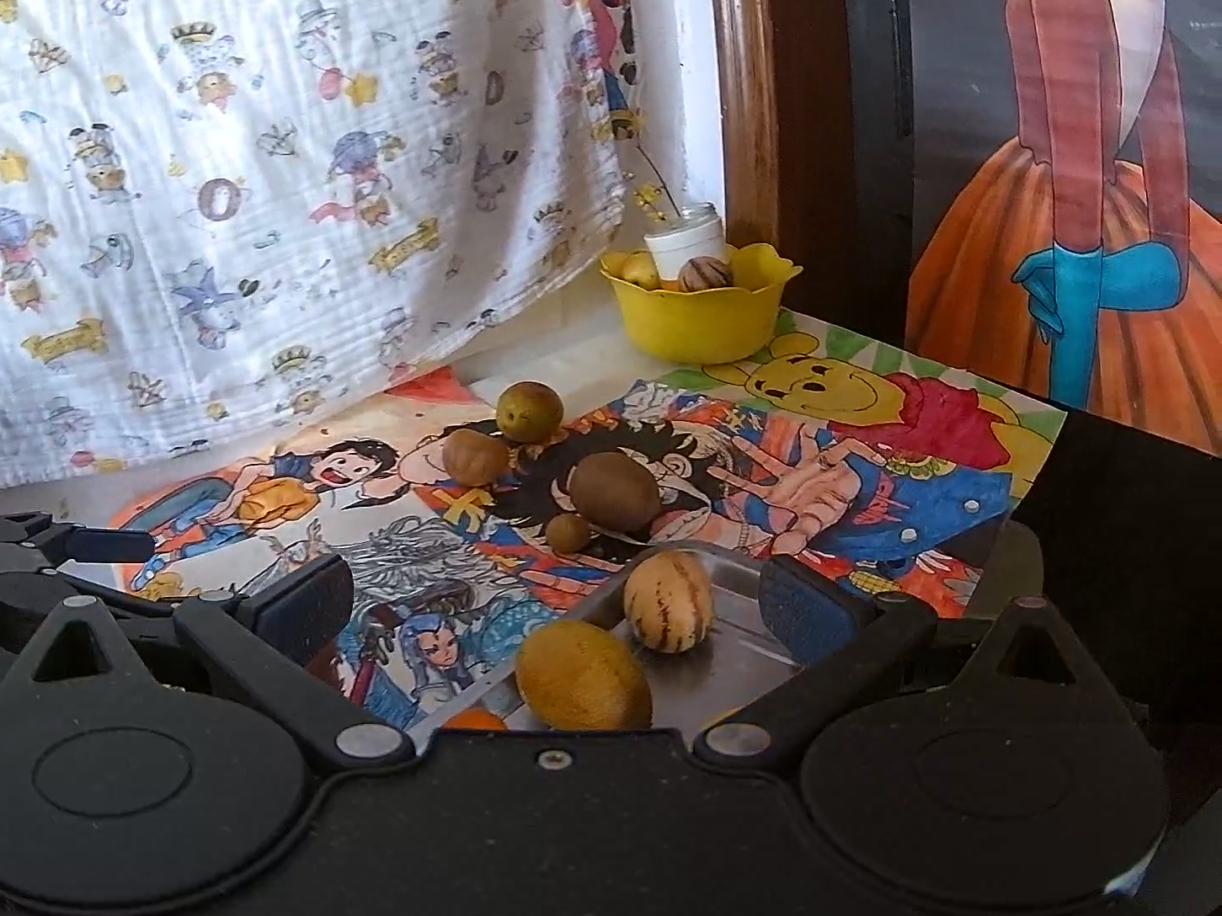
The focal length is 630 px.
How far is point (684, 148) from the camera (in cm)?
75.2
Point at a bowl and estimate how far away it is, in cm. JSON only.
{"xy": [723, 323], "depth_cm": 59.4}
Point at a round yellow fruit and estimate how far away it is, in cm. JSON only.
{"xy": [578, 676], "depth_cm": 25.8}
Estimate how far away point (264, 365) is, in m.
0.478
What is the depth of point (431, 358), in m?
0.602
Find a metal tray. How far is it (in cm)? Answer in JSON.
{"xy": [738, 665], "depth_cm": 30.3}
